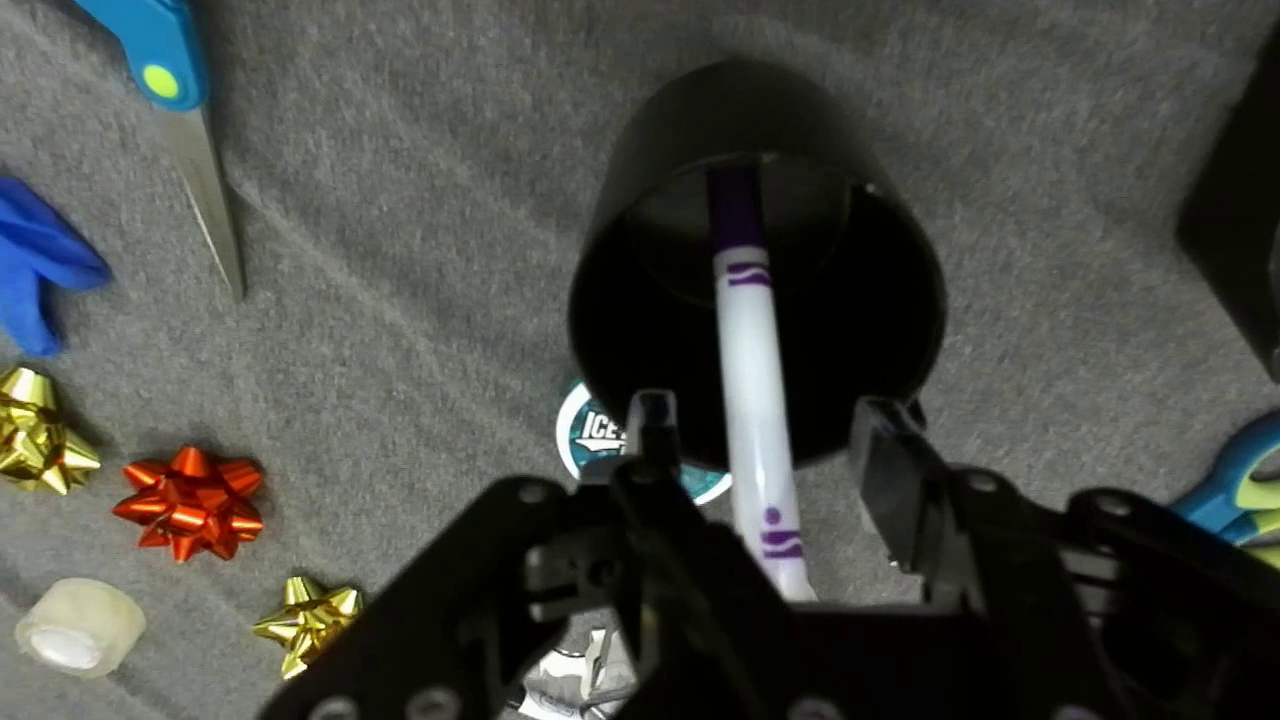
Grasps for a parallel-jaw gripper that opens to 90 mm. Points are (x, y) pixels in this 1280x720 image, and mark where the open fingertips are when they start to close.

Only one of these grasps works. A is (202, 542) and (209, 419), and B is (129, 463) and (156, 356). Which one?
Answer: A

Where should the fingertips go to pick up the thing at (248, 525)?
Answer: [[121, 435], [287, 533]]

